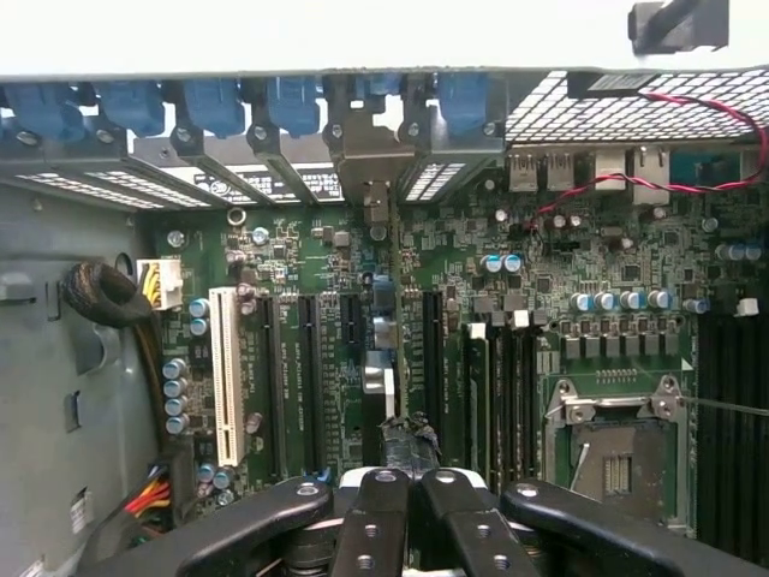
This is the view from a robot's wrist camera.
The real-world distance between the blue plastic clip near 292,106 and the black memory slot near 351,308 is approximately 132 mm.
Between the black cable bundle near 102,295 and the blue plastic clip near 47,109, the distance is 81 mm.
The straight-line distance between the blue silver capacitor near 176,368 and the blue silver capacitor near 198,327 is 24 mm.
